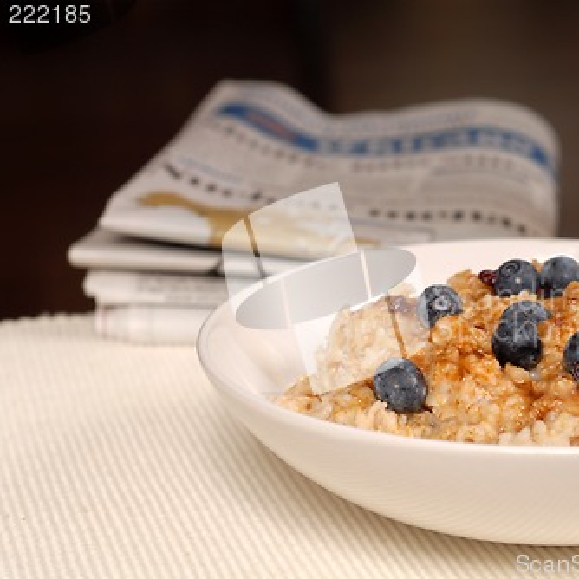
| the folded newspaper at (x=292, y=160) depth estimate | 70.6 centimeters |
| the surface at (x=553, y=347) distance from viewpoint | 43.7 centimeters |
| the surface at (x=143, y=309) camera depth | 56.7 centimeters |
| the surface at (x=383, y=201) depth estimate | 66.7 centimeters |
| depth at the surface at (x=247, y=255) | 56.3 centimeters |
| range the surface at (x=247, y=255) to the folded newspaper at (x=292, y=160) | 14.8 centimeters |
